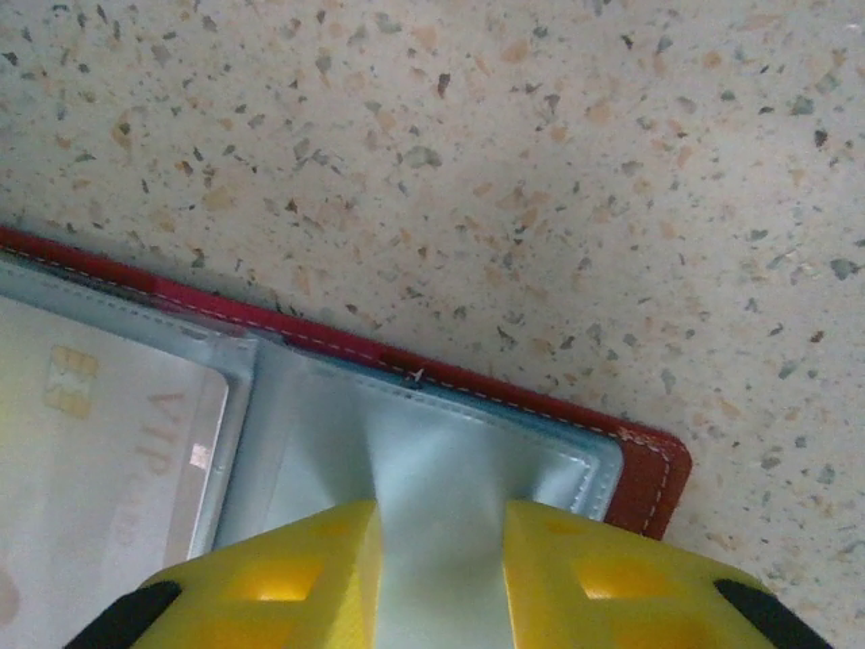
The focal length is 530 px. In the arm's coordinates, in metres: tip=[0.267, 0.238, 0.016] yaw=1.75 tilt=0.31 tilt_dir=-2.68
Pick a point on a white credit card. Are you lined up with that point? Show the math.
White credit card: at (110, 419)
Spot straight below the gripper: (442, 526)
Gap right in the picture ≈ -0.056 m
Gap up in the picture ≈ 0.020 m
Picture right, in the arm's axes = (cos(yaw), sin(yaw)) = (cos(1.75), sin(1.75)) = (-0.178, 0.984)
Picture up, in the arm's axes = (-sin(yaw), cos(yaw)) = (-0.984, -0.178)
Move = gap right * picture right + gap up * picture up = -0.056 * (-0.178, 0.984) + 0.020 * (-0.984, -0.178) = (-0.010, -0.059) m
Goal = tip + move = (0.267, 0.238) + (-0.010, -0.059) = (0.257, 0.179) m
Length of the move = sqrt((-0.010)^2 + (-0.059)^2) = 0.060 m
Lined up (within 0.02 m)? 0.060 >= 0.02, so no
